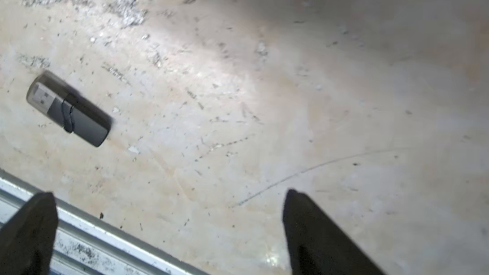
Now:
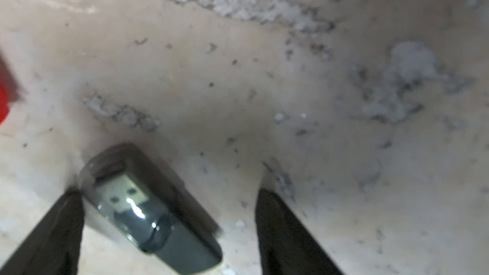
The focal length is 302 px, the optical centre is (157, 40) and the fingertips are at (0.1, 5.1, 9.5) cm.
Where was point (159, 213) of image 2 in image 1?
[61, 102]
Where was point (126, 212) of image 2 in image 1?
[50, 109]
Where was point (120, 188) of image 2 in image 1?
[41, 93]
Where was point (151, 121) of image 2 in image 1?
[46, 61]
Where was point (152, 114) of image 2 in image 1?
[45, 57]
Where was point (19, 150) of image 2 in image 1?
[7, 95]
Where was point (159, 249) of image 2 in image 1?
[73, 127]
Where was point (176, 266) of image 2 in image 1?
[90, 140]
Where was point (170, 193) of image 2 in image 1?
[65, 94]
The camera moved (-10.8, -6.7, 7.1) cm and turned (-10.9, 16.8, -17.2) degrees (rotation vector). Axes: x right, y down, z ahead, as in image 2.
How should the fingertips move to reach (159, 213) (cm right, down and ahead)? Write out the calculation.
Same point in image 1: (61, 102)
Lens distortion: small
Without the rotation = (61, 102) rotated by (10.9, -16.8, 17.2) degrees = (-55, -1)
Shift in x = -55 - 159 = -214 px
Pixels from centre = -55 - 157 = -212 px
Depth = (focal length * move right - pixels from centre * move ahead) / shift = (302 * (-10.8) - (-212) * 7.1) / (-214) = (-3261.6 - (-1505.2)) / (-214) = -1756.4 / (-214) = 8.2 cm
Right of the camera ~ 0.1 cm
Down from the camera ~ 4.4 cm
From the fingertips = (right, down, depth) - fingertips = (0.1, 4.4, 8.2) - (0.1, 5.1, 9.5) = (0.0, -0.7, -1.3) cm
Would closing now pinch that exact spot? maybe
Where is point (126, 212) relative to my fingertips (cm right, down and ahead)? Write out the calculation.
Same point in image 1: (50, 109)
Lens distortion: small
Without the rotation = (50, 109) rotated by (10.9, -16.8, 17.2) degrees = (-71, 3)
Shift in y = 3 - 212 = -209 px
Pixels from centre = 3 - 40 = -37 px
Depth = (focal length * move down - pixels from centre * move ahead) / shift = (302 * (-6.7) - (-37) * 7.1) / (-209) = (-2023.4 - (-262.7)) / (-209) = -1760.7 / (-209) = 8.4 cm
Right of the camera ~ -0.9 cm
Down from the camera ~ 4.5 cm
From the fingertips = (right, down, depth) - fingertips = (-0.9, 4.5, 8.4) - (0.1, 5.1, 9.5) = (-1.0, -0.6, -1.1) cm
Would closing now pinch that exact spot? yes
